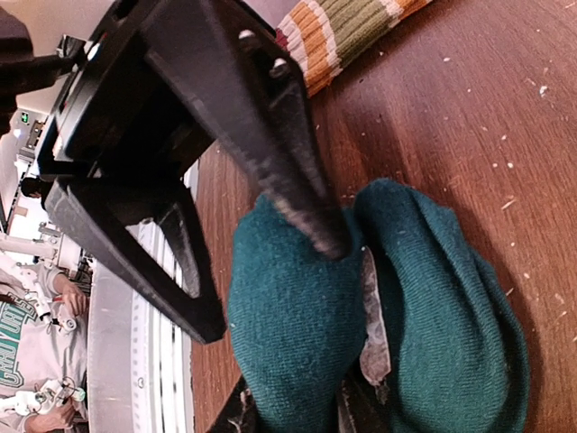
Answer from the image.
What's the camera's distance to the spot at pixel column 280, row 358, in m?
0.067 metres

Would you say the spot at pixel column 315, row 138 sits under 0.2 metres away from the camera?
Yes

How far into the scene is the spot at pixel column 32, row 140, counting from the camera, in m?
2.925 metres

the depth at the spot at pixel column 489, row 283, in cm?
6.6 centimetres

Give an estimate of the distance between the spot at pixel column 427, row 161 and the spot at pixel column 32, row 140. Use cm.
456.8 centimetres

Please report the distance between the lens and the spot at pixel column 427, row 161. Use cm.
9.3 centimetres

